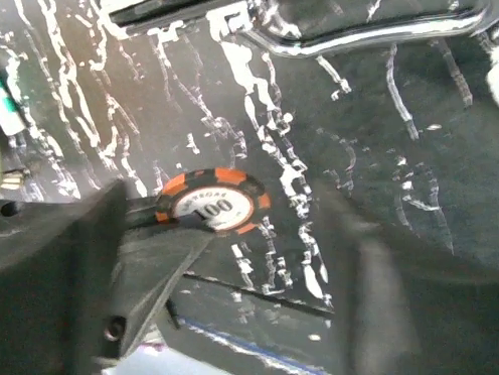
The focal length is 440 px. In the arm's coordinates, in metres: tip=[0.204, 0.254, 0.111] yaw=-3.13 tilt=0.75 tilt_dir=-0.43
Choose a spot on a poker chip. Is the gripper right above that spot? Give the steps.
Poker chip: at (215, 198)
Going straight down, the gripper lands at: (219, 189)
Gap right in the image ≈ 0.002 m
Gap up in the image ≈ -0.001 m
Image right, in the arm's axes = (cos(yaw), sin(yaw)) = (cos(-3.13), sin(-3.13)) = (-1.000, -0.012)
Image up, in the arm's axes = (-sin(yaw), cos(yaw)) = (0.012, -1.000)
Move = gap right · image right + gap up · image up = 0.002 · (-1.000, -0.012) + (-0.001) · (0.012, -1.000) = (-0.002, 0.001) m
Goal = tip + move = (0.204, 0.254) + (-0.002, 0.001) = (0.202, 0.255) m
Distance to move = √((-0.002)² + 0.001²) = 0.002 m
Lined up (within 0.02 m)? 0.002 < 0.02, so yes
